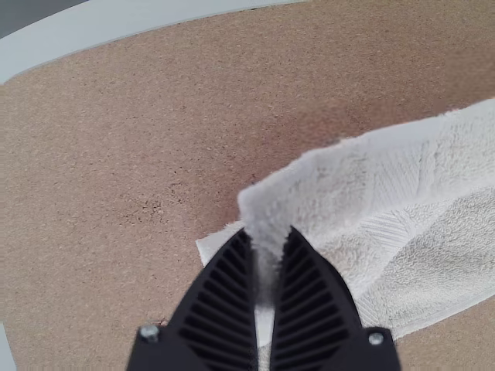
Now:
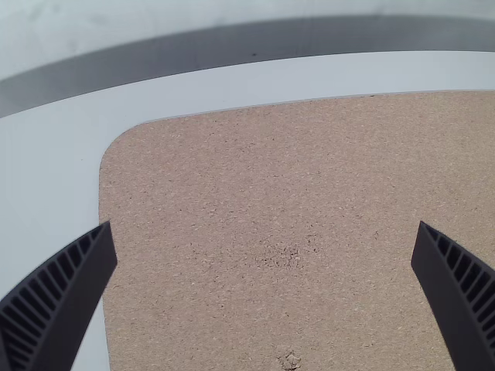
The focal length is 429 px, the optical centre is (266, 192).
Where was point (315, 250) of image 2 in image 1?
[180, 201]
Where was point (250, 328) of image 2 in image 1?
[118, 294]
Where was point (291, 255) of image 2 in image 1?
[153, 208]
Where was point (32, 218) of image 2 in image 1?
out of view
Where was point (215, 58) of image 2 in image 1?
out of view
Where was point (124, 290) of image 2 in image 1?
[4, 260]
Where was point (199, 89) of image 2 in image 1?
[64, 29]
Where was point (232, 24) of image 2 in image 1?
out of view
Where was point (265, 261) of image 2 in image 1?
[127, 218]
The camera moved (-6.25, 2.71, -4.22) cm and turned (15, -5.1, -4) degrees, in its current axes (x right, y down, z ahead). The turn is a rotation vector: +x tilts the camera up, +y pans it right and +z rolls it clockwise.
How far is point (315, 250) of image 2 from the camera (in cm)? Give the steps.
Same point in image 1: (180, 201)
Lens distortion: small
Without the rotation = (180, 201) rotated by (-15, 5.1, 4) degrees = (212, 311)
Parallax in x = 212 − 315 = -103 px
Pixels from centre = 212 − 266 = -54 px
Depth = (focal length × move right − pixels from centre × move ahead) / parallax = (429 × (-6.25) − (-54) × (-4.22)) / (-103) = (-2681.25 − 227.88) / (-103) = -2909.13 / (-103) = 28.2 cm
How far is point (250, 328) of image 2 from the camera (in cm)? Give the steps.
Same point in image 1: (118, 294)
Lens distortion: too large to triangulate
Estimated depth ≈ 25.8 cm
